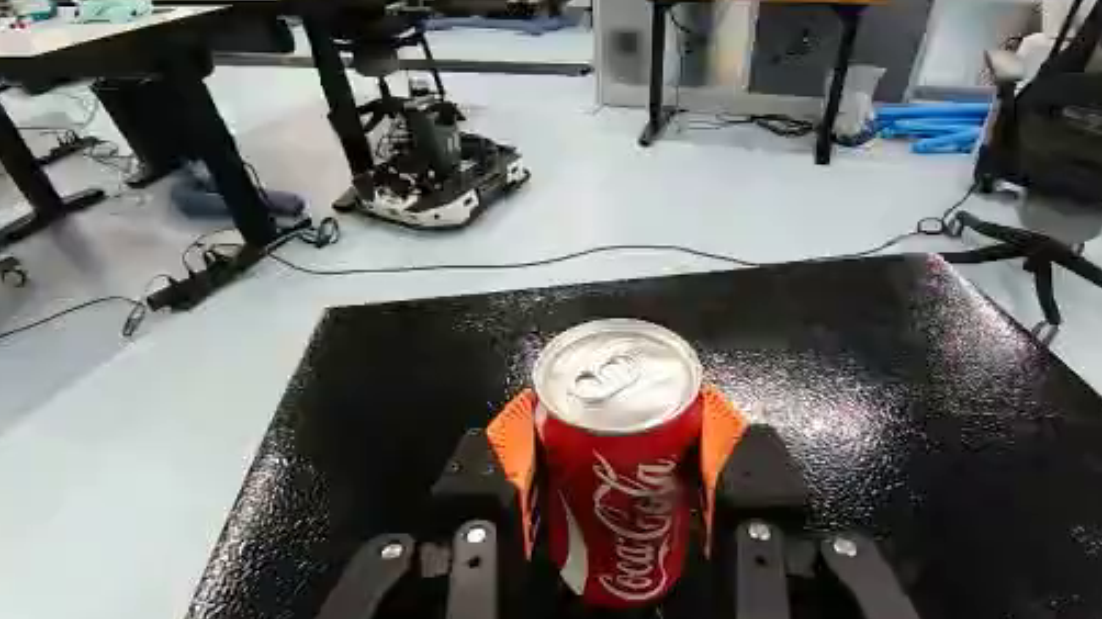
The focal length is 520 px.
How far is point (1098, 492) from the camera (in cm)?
24.9
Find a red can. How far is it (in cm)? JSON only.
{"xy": [615, 378], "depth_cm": 17.0}
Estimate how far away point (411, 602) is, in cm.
11.6
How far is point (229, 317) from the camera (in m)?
1.643
